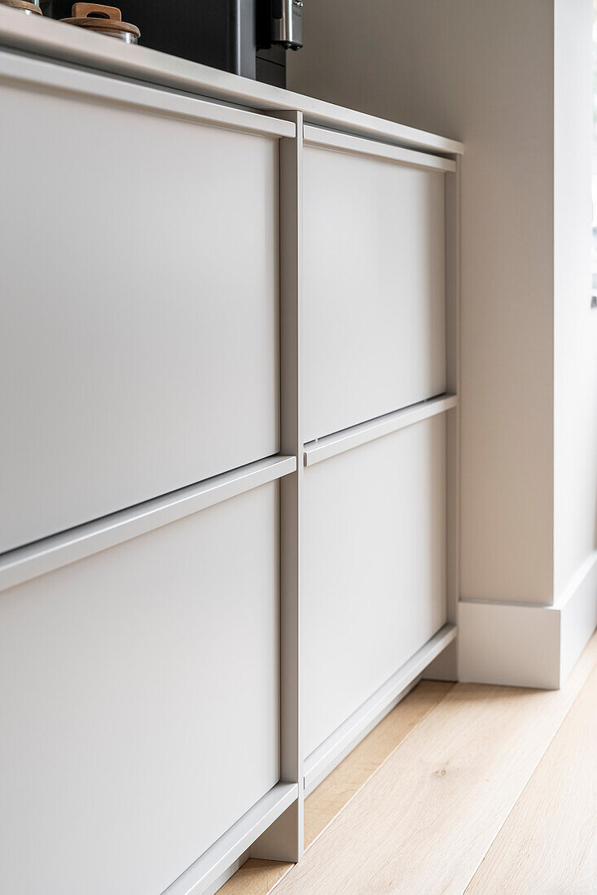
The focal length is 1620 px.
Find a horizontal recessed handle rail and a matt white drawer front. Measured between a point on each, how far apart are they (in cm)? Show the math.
Horizontal recessed handle rail: at (375, 429), depth ≈ 223.4 cm
Matt white drawer front: at (368, 569), depth ≈ 227.3 cm
Difference in the image plane ≈ 19.6 cm
Depth difference = 227.3 − 223.4 = 3.9 cm
Distance = √(difference in the image plane² + depth difference²) = √(19.6² + 3.9²) = 20.0 cm
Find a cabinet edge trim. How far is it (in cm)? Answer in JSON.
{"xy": [372, 709], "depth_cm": 227.3}
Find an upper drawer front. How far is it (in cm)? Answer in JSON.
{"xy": [369, 285], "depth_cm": 223.4}
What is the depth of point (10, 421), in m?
1.532
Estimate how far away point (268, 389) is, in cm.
193.5
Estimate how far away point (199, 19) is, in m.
1.919
